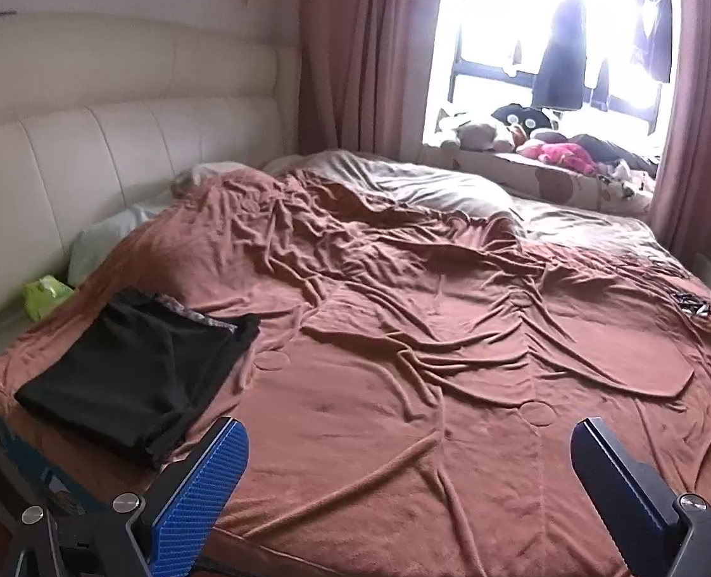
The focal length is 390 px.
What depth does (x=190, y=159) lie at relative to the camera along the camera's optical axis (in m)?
1.094

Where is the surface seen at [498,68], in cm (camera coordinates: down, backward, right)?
(-141.0, -205.3, 85.7)

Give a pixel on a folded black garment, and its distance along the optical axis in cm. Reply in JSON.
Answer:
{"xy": [141, 373], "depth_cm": 45.4}

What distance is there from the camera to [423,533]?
306 mm

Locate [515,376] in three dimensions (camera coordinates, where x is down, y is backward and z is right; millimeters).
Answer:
(133, -538, 239)

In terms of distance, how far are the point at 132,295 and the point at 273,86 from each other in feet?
4.440

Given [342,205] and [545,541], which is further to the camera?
[342,205]

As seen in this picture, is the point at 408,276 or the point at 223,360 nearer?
the point at 223,360

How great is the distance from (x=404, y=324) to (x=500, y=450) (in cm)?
29.9

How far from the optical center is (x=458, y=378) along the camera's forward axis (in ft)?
1.743

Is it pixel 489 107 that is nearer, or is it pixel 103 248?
pixel 103 248

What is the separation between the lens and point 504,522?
0.312m

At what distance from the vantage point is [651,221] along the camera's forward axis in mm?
1461

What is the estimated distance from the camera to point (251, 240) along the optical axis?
81.8 cm

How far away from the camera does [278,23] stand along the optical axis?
1.597 metres

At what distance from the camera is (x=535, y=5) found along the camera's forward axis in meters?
1.684

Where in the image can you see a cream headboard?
(87, 139)

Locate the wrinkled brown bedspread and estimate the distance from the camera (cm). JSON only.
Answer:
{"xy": [435, 322], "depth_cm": 67.7}

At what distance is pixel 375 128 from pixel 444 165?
372 millimetres

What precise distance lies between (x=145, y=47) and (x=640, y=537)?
1.300 meters
